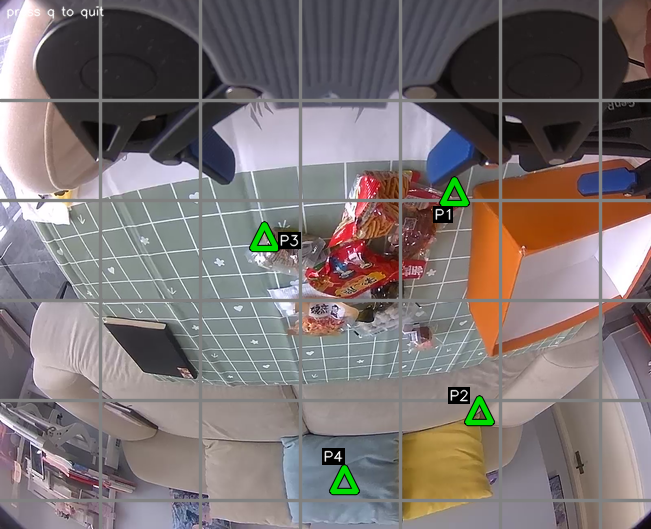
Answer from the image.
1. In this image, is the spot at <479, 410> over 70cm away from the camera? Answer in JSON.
{"answer": true}
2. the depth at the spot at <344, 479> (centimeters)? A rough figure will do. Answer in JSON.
{"answer_cm": 88}
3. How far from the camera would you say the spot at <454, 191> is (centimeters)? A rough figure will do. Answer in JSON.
{"answer_cm": 32}
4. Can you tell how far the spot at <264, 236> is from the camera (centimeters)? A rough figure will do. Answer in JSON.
{"answer_cm": 33}
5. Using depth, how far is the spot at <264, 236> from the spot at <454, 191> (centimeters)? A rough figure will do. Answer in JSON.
{"answer_cm": 22}
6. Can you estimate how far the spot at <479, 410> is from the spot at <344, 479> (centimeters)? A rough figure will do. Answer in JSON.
{"answer_cm": 57}
